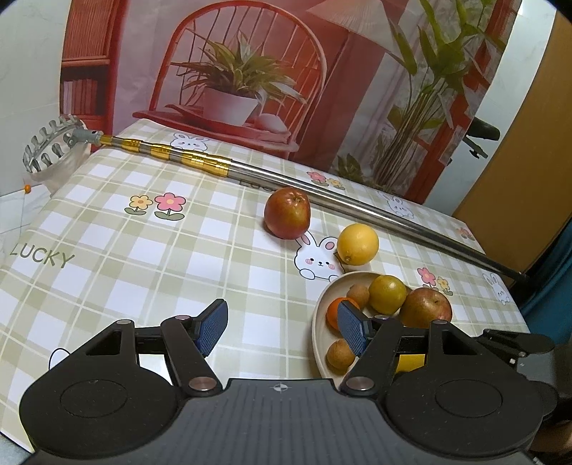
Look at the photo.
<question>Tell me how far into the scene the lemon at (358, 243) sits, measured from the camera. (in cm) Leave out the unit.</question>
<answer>32.5</answer>
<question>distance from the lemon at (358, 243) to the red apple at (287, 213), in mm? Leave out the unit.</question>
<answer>96</answer>
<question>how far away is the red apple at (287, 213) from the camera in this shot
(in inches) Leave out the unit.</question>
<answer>12.5</answer>
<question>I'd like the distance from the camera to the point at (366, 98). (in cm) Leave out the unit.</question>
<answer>61.9</answer>
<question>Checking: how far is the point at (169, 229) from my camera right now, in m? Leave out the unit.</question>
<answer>0.295</answer>
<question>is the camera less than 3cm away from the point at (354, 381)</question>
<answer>no</answer>
